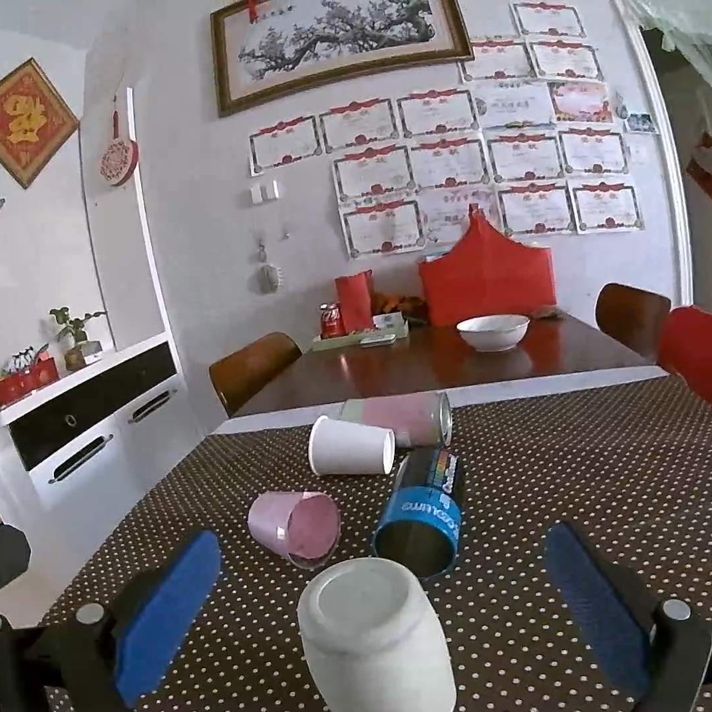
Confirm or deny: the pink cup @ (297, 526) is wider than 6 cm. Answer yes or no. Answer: Yes.
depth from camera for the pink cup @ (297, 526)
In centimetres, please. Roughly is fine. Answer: 34 cm.
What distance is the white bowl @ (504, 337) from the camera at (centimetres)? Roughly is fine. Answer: 87 cm.
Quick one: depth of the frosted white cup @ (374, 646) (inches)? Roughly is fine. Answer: 6 in.
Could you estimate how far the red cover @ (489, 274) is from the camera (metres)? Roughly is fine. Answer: 1.18 m.
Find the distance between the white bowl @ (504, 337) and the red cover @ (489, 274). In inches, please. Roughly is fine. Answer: 16 in.
